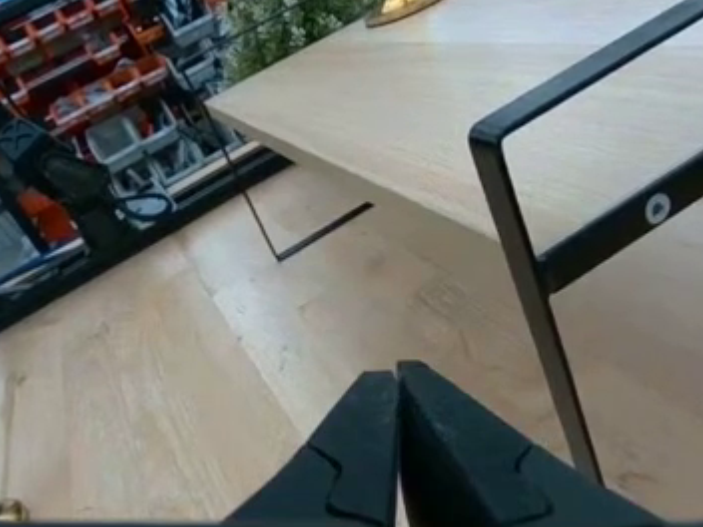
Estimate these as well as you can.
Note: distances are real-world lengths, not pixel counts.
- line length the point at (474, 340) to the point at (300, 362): 11.6 cm
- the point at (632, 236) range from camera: 14.5 cm
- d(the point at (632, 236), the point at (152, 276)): 56.9 cm
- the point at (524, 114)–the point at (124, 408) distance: 40.0 cm
